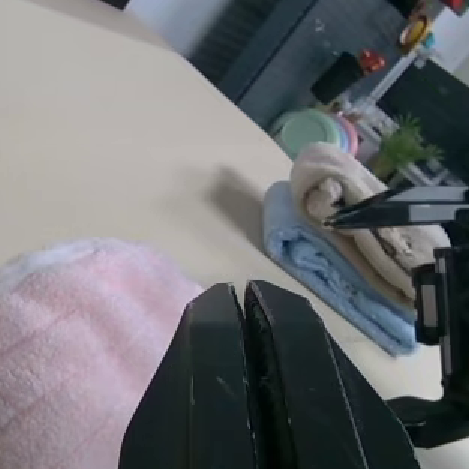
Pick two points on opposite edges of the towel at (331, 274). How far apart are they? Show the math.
Real size ≈ 16.7 cm
Edges: (264, 204), (407, 353)
Size in the image = √((407 − 264)² + (353 − 204)²) = 207 px
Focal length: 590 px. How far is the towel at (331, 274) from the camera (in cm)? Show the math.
Distance from the camera = focal length × real size ÷ size in the image = 590 × 16.7 ÷ 207 = 47.6 cm
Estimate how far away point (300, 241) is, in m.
0.458
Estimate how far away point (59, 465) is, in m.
0.119
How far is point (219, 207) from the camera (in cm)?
47.1
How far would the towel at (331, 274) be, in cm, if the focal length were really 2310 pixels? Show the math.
Distance from the camera = focal length × real size ÷ size in the image = 2310 × 16.7 ÷ 207 = 186.4 cm
